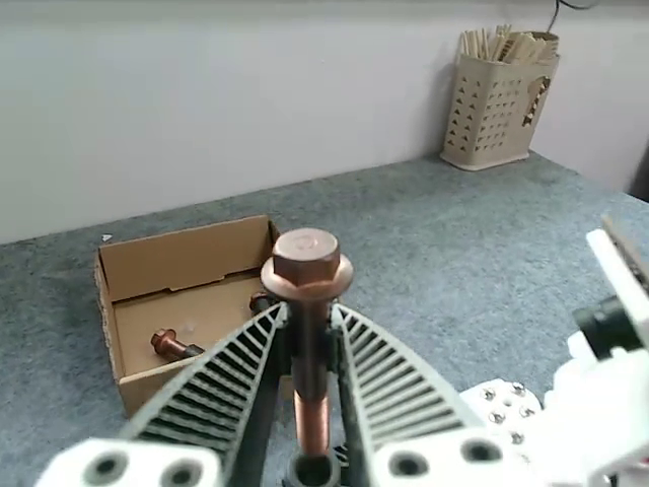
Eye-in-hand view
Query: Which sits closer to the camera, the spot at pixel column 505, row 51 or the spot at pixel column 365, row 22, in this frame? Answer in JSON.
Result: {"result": "spot at pixel column 365, row 22"}
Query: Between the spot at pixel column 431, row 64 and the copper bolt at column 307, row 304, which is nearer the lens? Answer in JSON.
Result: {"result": "copper bolt at column 307, row 304"}
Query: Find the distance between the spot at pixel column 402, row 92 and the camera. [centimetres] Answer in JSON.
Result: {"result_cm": 63.6}
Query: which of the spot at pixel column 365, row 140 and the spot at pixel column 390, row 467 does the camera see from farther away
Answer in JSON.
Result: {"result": "spot at pixel column 365, row 140"}
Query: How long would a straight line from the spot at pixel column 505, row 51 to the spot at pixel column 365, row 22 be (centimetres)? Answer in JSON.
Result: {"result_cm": 24.1}
